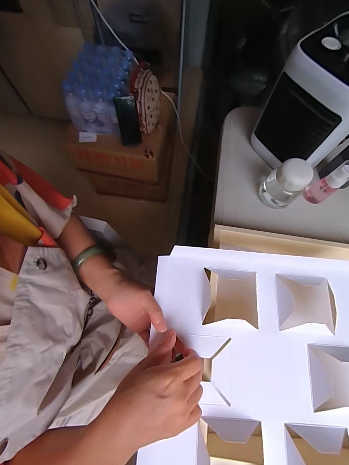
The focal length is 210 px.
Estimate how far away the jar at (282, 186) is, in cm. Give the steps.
Edge pixels: (263, 204), (307, 162)
Physical size ~ 13.1 cm
Size in pixels = sqrt((307 - 263)**2 + (204 - 162)**2) = 61 px
Distance = focal length * physical size / size in pixels = 210 * 13.1 / 61 = 45.1 cm
